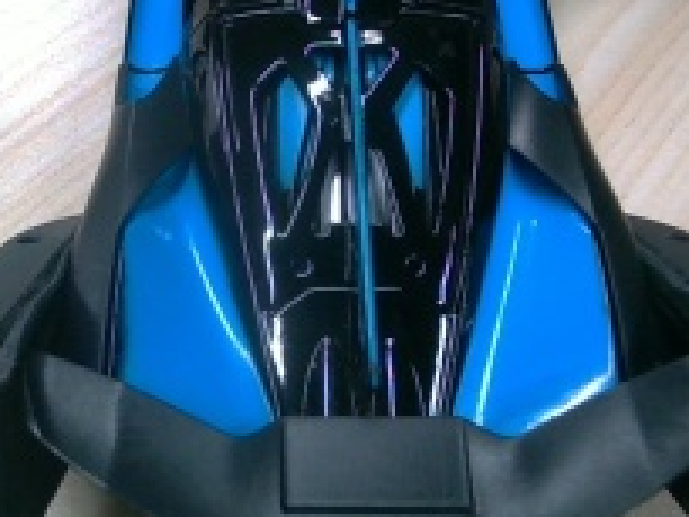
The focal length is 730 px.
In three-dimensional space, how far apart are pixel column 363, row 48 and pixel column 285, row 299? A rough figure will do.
3 cm
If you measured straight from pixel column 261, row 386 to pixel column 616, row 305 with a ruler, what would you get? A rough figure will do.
4 cm
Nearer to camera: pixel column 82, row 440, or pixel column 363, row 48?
pixel column 82, row 440
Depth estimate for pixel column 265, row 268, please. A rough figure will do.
8 cm
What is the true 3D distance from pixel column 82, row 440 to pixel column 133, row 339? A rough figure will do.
1 cm
